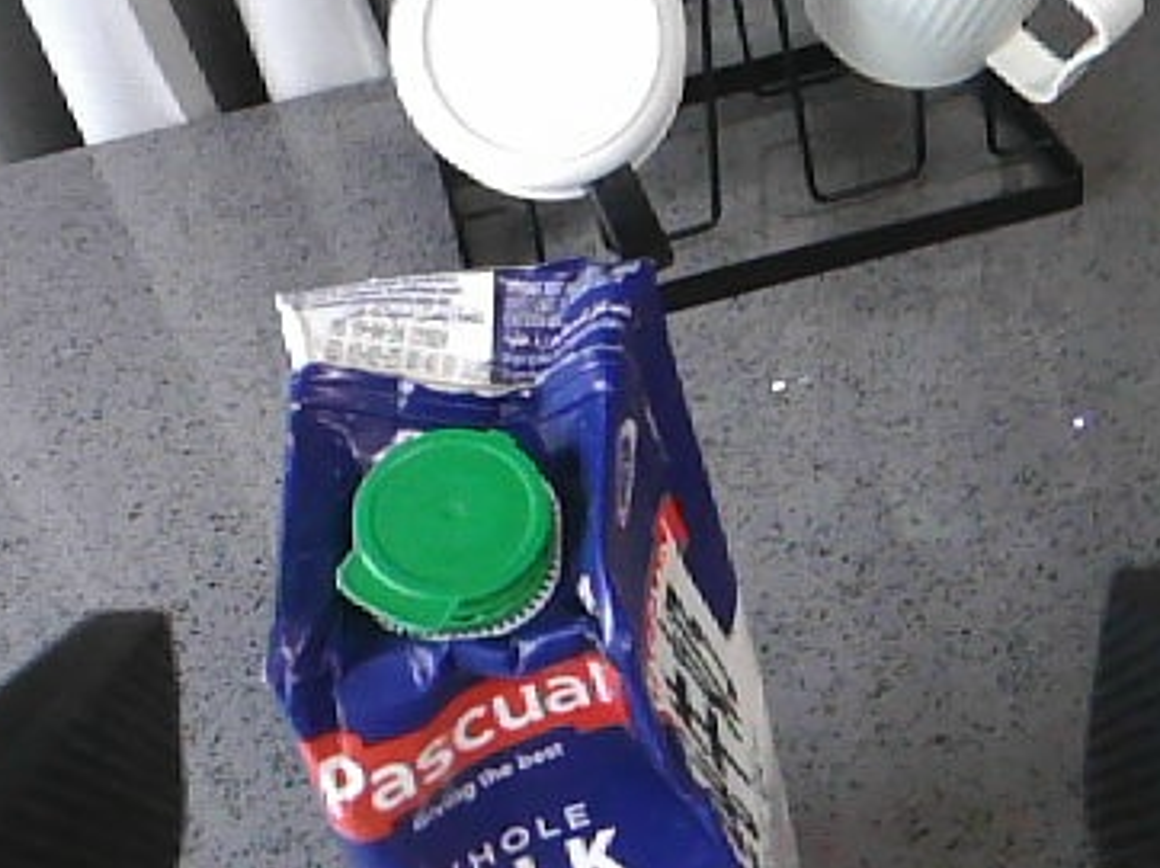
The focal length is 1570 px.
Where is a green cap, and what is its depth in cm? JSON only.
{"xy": [459, 517], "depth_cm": 24.3}
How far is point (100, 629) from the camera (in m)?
0.10
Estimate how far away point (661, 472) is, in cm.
28.1
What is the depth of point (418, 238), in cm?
62.1
